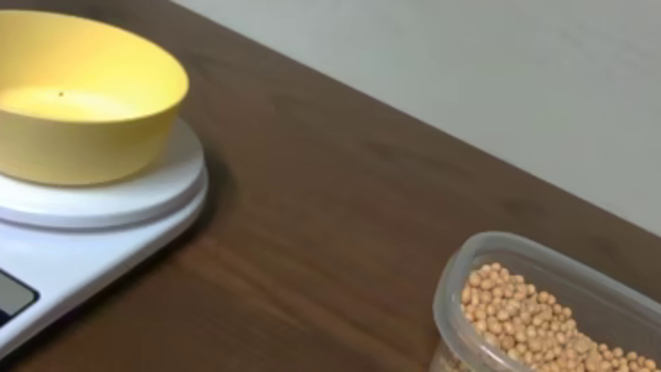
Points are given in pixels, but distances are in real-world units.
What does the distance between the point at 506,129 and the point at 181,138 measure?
33.9 cm

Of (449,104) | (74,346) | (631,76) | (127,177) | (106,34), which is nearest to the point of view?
(74,346)

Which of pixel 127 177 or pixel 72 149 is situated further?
pixel 127 177

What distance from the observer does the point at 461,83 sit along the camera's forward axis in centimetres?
58.4

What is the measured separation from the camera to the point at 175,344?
0.29m

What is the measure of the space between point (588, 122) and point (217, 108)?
0.35m

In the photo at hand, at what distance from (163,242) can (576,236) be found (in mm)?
352

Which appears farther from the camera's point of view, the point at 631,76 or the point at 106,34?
the point at 631,76

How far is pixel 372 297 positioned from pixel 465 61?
308 millimetres

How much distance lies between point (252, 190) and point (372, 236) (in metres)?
0.09

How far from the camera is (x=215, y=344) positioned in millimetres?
301

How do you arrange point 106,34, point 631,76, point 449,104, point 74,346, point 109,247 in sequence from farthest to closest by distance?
point 449,104 → point 631,76 → point 106,34 → point 109,247 → point 74,346

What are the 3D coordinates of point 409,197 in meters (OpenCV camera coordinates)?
(0.067, 0.010, 0.476)

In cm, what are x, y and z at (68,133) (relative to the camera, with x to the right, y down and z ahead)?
(-11.6, -2.3, 28.1)

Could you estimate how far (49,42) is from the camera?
358mm

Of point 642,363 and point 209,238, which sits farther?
point 209,238

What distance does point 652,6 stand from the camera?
0.48 meters

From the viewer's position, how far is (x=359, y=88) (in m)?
0.63

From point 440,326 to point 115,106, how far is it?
0.24 m

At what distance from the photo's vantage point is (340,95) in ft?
2.01

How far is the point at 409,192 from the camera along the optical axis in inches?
19.09

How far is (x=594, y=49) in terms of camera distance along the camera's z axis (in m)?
0.52

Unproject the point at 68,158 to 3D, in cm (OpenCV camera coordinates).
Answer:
(-12.1, -1.2, 29.3)
